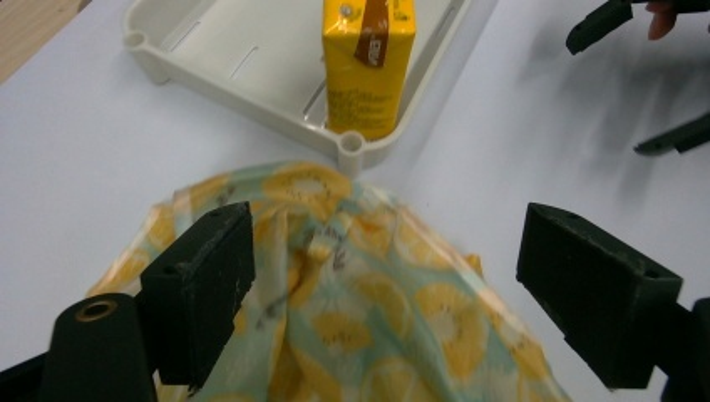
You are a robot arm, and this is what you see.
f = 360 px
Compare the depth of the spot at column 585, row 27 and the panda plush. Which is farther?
I don't see the panda plush anywhere in the frame.
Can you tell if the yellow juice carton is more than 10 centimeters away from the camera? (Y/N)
Y.
